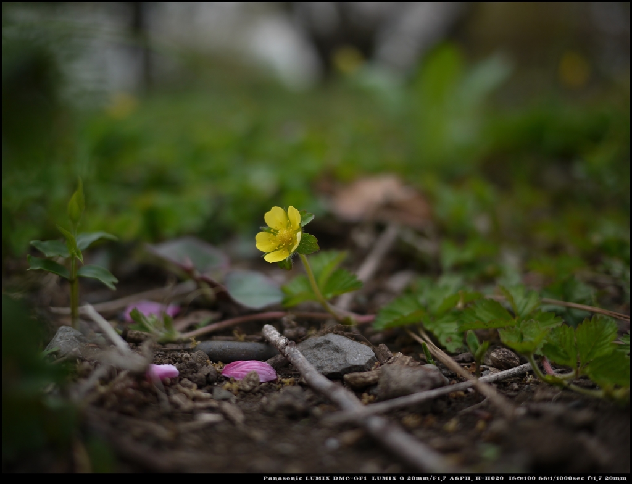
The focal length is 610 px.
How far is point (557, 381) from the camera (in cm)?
17.3
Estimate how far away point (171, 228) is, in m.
0.282
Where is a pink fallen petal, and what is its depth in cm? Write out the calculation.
Position in the image: (151, 309)
Edges: (125, 310), (179, 308)
Size in the image = sqrt((179 - 125)^2 + (310 - 308)^2) = 54 px
Physical size ≈ 2.0 cm
Distance from the camera = focal length * physical size / size in the image = 610 * 2.0 / 54 = 22.6 cm
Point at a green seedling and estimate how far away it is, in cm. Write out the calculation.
Position in the image: (72, 254)
Edges: (76, 327), (79, 178)
Size in the image = sqrt((79 - 76)^2 + (327 - 178)^2) = 149 px
Physical size ≈ 4.7 cm
Distance from the camera = focal length * physical size / size in the image = 610 * 4.7 / 149 = 19.2 cm
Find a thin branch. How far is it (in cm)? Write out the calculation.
Position in the image: (420, 397)
Edges: (323, 422), (530, 367)
Size in the image = sqrt((530 - 323)^2 + (422 - 367)^2) = 214 px
Physical size ≈ 5.6 cm
Distance from the camera = focal length * physical size / size in the image = 610 * 5.6 / 214 = 16.0 cm
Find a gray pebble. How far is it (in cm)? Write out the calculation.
Position in the image: (236, 350)
Edges: (195, 349), (278, 352)
Size in the image = sqrt((278 - 195)^2 + (352 - 349)^2) = 83 px
Physical size ≈ 2.7 cm
Distance from the camera = focal length * physical size / size in the image = 610 * 2.7 / 83 = 19.8 cm
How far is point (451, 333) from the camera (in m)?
0.203
